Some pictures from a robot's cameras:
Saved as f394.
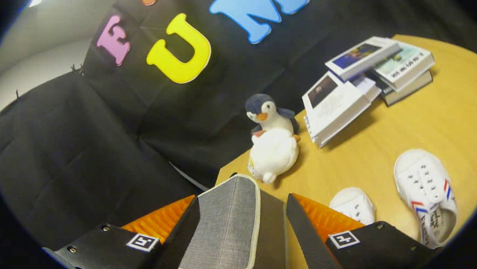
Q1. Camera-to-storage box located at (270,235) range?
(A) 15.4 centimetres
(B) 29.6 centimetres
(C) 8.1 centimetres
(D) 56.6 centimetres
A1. B

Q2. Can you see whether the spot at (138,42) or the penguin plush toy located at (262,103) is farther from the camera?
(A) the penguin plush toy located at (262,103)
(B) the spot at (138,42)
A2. B

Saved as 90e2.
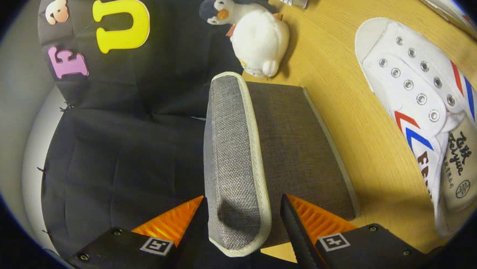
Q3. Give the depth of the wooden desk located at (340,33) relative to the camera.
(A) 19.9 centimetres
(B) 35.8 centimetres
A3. A

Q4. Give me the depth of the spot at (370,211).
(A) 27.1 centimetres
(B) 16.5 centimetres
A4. B

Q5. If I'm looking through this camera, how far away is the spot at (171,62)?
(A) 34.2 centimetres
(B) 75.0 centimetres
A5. B

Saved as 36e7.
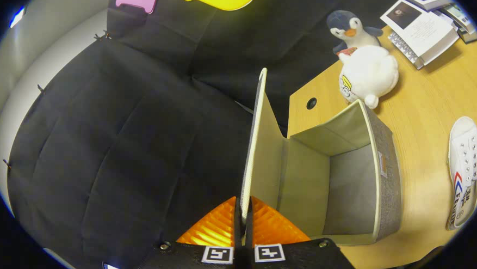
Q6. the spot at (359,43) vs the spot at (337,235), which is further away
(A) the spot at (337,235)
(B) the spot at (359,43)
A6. B

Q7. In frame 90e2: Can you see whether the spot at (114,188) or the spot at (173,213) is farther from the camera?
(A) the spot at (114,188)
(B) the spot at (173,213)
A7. A

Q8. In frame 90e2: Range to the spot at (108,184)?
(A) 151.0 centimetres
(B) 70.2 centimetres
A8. B

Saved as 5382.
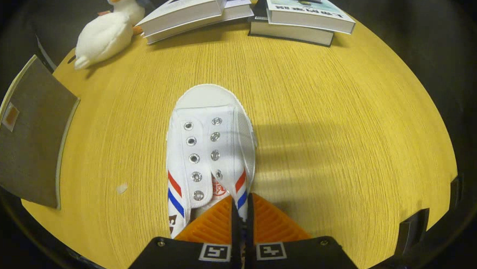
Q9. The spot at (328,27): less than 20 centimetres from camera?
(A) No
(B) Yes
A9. A

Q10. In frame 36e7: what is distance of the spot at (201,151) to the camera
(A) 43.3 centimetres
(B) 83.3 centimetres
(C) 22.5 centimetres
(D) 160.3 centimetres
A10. B

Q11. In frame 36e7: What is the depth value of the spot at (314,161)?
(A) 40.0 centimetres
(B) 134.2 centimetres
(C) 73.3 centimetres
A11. A

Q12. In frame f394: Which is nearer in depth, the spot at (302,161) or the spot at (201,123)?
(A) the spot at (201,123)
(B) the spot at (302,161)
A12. B

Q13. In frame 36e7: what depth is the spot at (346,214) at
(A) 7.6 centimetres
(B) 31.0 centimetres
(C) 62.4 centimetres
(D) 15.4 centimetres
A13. B

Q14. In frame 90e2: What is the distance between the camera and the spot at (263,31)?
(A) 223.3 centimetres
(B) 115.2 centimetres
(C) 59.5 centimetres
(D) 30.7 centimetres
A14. D

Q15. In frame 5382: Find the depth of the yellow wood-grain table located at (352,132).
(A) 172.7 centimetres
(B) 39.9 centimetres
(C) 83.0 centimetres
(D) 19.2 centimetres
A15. D

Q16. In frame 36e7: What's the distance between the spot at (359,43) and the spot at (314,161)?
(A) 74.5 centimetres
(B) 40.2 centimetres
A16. B

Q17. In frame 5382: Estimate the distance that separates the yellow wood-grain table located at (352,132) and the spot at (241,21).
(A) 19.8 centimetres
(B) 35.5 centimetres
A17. B

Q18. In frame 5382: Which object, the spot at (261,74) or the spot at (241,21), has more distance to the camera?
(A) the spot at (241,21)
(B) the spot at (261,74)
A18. A

